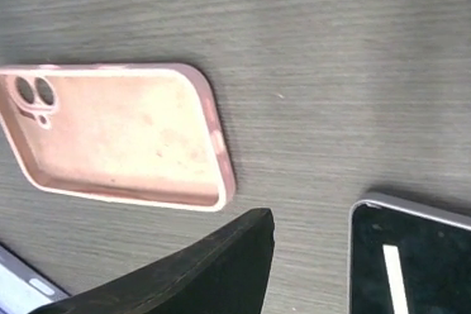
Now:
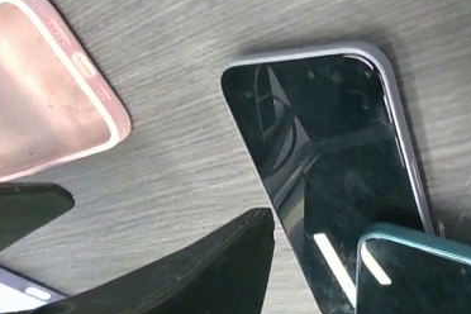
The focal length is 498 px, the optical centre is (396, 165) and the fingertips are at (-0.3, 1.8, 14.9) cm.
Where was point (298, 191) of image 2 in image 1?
[380, 304]
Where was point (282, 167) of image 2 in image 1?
[376, 283]
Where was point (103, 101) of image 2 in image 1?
[223, 176]
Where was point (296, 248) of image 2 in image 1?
out of view
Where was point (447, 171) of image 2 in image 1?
out of view
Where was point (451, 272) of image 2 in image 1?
out of view
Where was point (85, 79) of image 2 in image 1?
[216, 154]
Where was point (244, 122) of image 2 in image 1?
[360, 241]
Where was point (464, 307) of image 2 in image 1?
out of view
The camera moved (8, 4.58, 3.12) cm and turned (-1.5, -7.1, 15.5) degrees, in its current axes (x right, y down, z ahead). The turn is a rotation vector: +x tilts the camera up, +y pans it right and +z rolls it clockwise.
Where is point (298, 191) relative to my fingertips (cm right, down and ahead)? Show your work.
Same point in image 1: (380, 304)
Lens distortion: small
Without the rotation = (380, 304) rotated by (1.5, 7.1, -15.5) degrees = (477, 282)
Shift in x = 477 - 298 = 179 px
Pixels from centre = 477 - 396 = 81 px
Depth = (focal length * move right - pixels from centre * move ahead) / shift = (498 * 8 - 81 * 3.12) / 179 = (3984 - 252.72) / 179 = 3731.28 / 179 = 20.8 cm
Right of the camera = (x - centre x) * depth / focal length = (298 - 396) * 20.8 / 498 = -4.1 cm
Down from the camera = (y - centre y) * depth / focal length = (191 - 165) * 20.8 / 498 = 1.1 cm
Offset = (right, down, depth) - fingertips = (-4.1, 1.1, 20.8) - (-0.3, 1.8, 14.9) = (-3.8, -0.7, 5.9) cm
Between the fingers? no
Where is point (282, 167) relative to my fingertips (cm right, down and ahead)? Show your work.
Same point in image 1: (376, 283)
Lens distortion: small
Without the rotation = (376, 283) rotated by (1.5, 7.1, -15.5) degrees = (468, 263)
Shift in x = 468 - 282 = 186 px
Pixels from centre = 468 - 396 = 72 px
Depth = (focal length * move right - pixels from centre * move ahead) / shift = (498 * 8 - 72 * 3.12) / 186 = (3984 - 224.64) / 186 = 3759.36 / 186 = 20.2 cm
Right of the camera = (x - centre x) * depth / focal length = (282 - 396) * 20.2 / 498 = -4.6 cm
Down from the camera = (y - centre y) * depth / focal length = (167 - 165) * 20.2 / 498 = 0.1 cm
Offset = (right, down, depth) - fingertips = (-4.6, 0.1, 20.2) - (-0.3, 1.8, 14.9) = (-4.3, -1.7, 5.3) cm
Between the fingers? no
